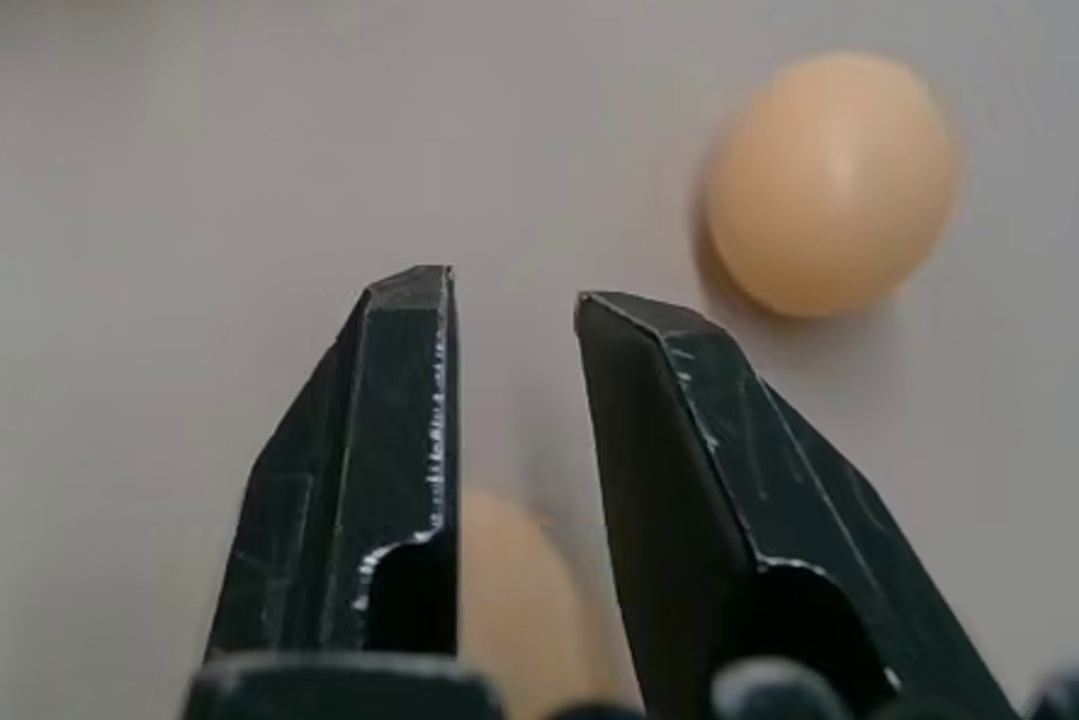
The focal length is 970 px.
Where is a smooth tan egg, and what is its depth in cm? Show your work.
Position in the image: (832, 186)
Edges: (741, 287), (924, 86)
Size in pixels = √((924 - 741)² + (287 - 86)²) = 272 px
Actual size ≈ 4.3 cm
Depth = focal length · actual size / size in pixels = 970 · 4.3 / 272 = 15.3 cm
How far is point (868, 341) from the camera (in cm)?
16.5
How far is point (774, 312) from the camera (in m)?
0.161
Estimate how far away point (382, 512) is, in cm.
6.1
